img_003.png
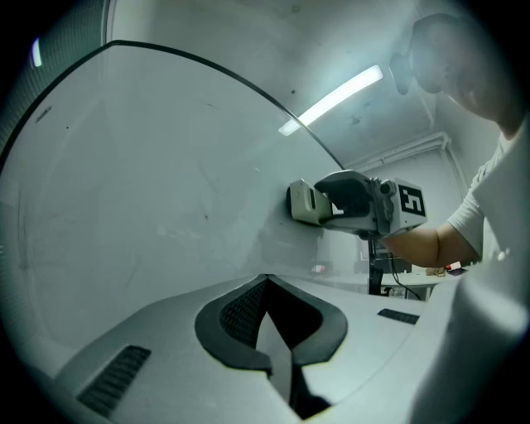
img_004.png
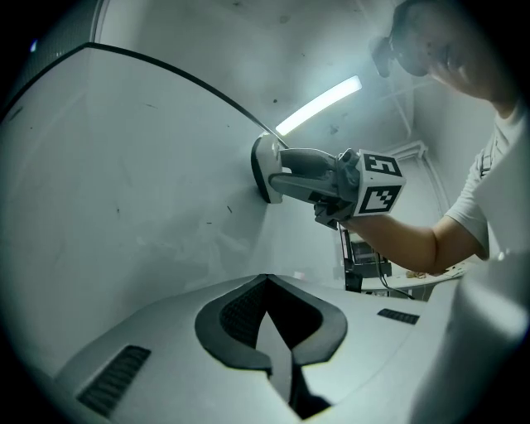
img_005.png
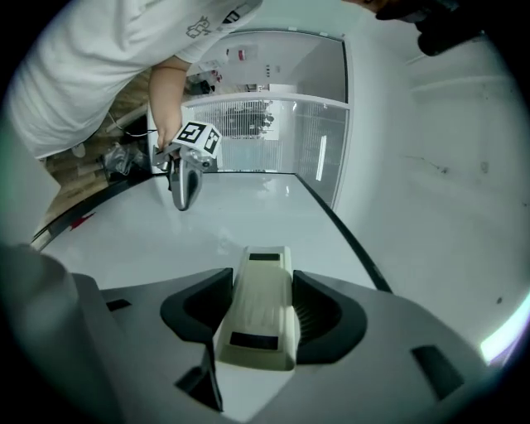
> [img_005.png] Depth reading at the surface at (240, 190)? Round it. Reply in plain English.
I'd estimate 41 cm.
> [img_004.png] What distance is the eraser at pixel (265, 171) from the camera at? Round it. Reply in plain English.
18 cm or so.
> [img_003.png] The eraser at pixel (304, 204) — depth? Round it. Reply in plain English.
Its depth is about 15 cm.
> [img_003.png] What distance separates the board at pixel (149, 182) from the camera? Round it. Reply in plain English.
8 cm.
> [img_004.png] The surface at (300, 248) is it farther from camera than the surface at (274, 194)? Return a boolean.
true
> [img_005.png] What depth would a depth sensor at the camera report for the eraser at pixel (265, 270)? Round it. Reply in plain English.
The camera is 10 cm from the eraser at pixel (265, 270).
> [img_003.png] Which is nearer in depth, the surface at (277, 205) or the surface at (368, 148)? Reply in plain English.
Looks like the surface at (277, 205).
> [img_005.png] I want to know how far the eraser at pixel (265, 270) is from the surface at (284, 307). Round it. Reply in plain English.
3 cm or so.
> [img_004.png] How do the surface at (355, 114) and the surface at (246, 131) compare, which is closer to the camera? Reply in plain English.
The surface at (246, 131) is closer.
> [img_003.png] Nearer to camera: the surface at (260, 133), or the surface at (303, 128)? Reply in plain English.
The surface at (260, 133) is in front.
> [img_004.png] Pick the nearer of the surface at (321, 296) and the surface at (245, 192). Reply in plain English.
The surface at (321, 296), by the look of it.
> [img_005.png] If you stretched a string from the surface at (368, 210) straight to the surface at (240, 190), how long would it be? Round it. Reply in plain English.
About 183 cm apart.
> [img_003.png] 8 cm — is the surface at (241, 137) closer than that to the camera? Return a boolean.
false
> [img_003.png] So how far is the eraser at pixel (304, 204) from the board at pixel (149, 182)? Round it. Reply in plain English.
I get 16 cm.
